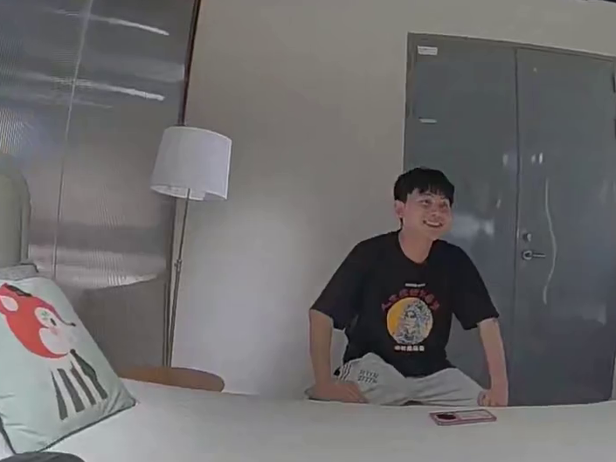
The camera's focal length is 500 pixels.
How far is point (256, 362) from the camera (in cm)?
279.0
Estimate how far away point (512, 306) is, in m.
2.89
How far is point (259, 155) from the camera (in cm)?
290.7
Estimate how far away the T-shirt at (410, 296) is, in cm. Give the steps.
Actual size ≈ 52.9 cm
Opposite edges: (354, 358), (457, 247)
Size in the image = √((457 − 354)² + (358 − 247)²) = 151 px
Depth = focal length × actual size ÷ size in the image = 500 × 52.9 ÷ 151 = 175.2 cm
